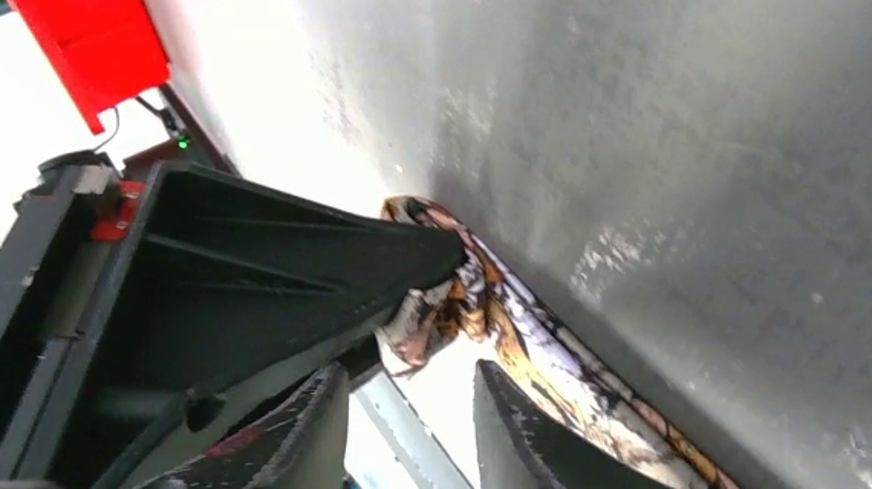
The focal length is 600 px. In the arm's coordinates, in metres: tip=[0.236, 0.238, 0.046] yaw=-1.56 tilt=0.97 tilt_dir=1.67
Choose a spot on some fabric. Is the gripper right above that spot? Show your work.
Fabric: at (482, 304)
Spot straight below the gripper: (502, 317)
Error right in the image ≈ -0.008 m
Error up in the image ≈ -0.002 m
Image right, in the arm's axes = (cos(yaw), sin(yaw)) = (cos(-1.56), sin(-1.56)) = (0.011, -1.000)
Image up, in the arm's axes = (-sin(yaw), cos(yaw)) = (1.000, 0.011)
Move = error right × image right + error up × image up = -0.008 × (0.011, -1.000) + (-0.002) × (1.000, 0.011) = (-0.002, 0.008) m
New position = tip + move = (0.236, 0.238) + (-0.002, 0.008) = (0.234, 0.246) m
Distance to move = √((-0.002)² + 0.008²) = 0.008 m
Lined up (within 0.02 m)? 0.008 < 0.02, so yes
